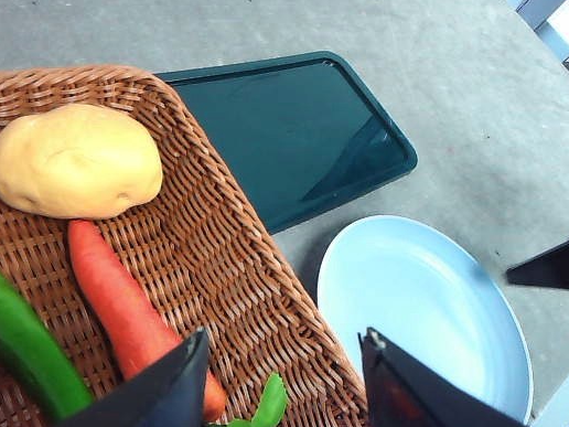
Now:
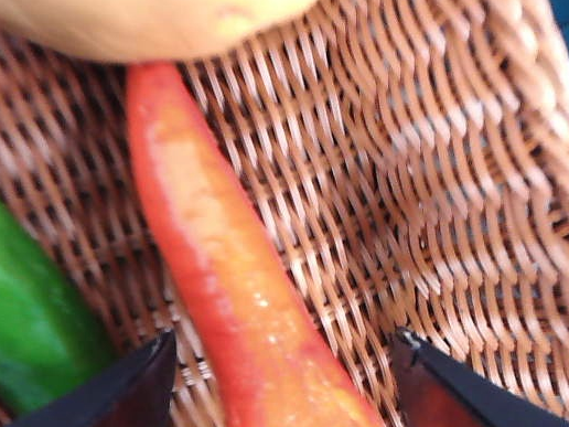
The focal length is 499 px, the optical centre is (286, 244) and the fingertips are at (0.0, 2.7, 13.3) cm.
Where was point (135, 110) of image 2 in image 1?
[75, 237]
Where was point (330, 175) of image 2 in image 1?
[169, 276]
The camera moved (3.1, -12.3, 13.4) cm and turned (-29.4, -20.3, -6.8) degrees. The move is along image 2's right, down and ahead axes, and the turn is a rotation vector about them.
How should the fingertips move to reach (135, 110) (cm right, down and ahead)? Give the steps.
Match in image 1: (75, 237)
Lens distortion: small
Corrected for the turn = (75, 237) rotated by (29.4, 20.3, 6.8) degrees = (268, -53)
Shift in y = -53 − 110 = -163 px
Pixels from centre = -53 − 244 = -297 px
Depth = (focal length × move down − pixels from centre × move ahead) ÷ shift = (499 × (-12.3) − (-297) × 13.4) ÷ (-163) = (-6137.7 − (-3979.8)) ÷ (-163) = -2157.9 ÷ (-163) = 13.2 cm
Right of the camera = (x − centre x) × depth ÷ focal length = (135 − 286) × 13.2 ÷ 499 = -4.0 cm
Down from the camera = (y − centre y) × depth ÷ focal length = (110 − 244) × 13.2 ÷ 499 = -3.5 cm
From the fingertips = (right, down, depth) − fingertips = (-4.0, -3.5, 13.2) − (0.0, 2.7, 13.3) = (-4.0, -6.2, -0.1) cm
Is that point where the fingertips would close? no
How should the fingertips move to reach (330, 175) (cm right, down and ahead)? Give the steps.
Match in image 1: (169, 276)
Lens distortion: small
Corrected for the turn = (169, 276) rotated by (29.4, 20.3, 6.8) degrees = (363, -2)
Shift in y = -2 − 175 = -177 px
Pixels from centre = -2 − 244 = -246 px
Depth = (focal length × move down − pixels from centre × move ahead) ÷ shift = (499 × (-12.3) − (-246) × 13.4) ÷ (-177) = (-6137.7 − (-3296.4)) ÷ (-177) = -2841.3 ÷ (-177) = 16.1 cm
Right of the camera = (x − centre x) × depth ÷ focal length = (330 − 286) × 16.1 ÷ 499 = 1.4 cm
Down from the camera = (y − centre y) × depth ÷ focal length = (175 − 244) × 16.1 ÷ 499 = -2.2 cm
From the fingertips = (right, down, depth) − fingertips = (1.4, -2.2, 16.1) − (0.0, 2.7, 13.3) = (1.4, -4.9, 2.8) cm
Is that point where the fingertips would close? no
